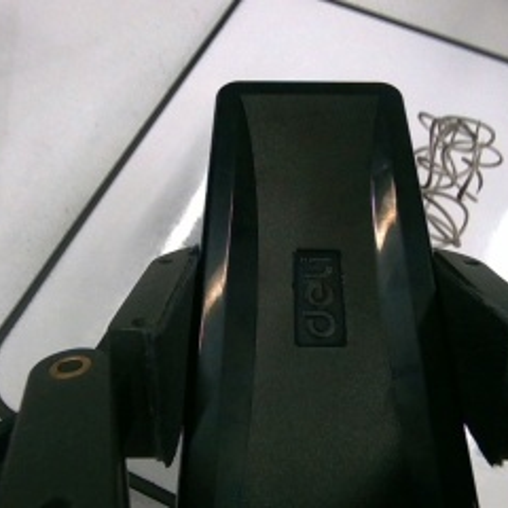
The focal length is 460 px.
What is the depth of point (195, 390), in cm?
7.6
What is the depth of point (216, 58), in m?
0.19
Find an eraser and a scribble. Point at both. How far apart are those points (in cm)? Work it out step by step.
Eraser: at (316, 295), depth ≈ 8.2 cm
Scribble: at (456, 168), depth ≈ 17.2 cm
Difference in the image plane ≈ 7.3 cm
Depth difference = 17.2 − 8.2 = 9.0 cm
Total distance = √(difference in the image plane² + depth difference²) = √(7.3² + 9.0²) = 11.6 cm
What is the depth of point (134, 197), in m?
0.16
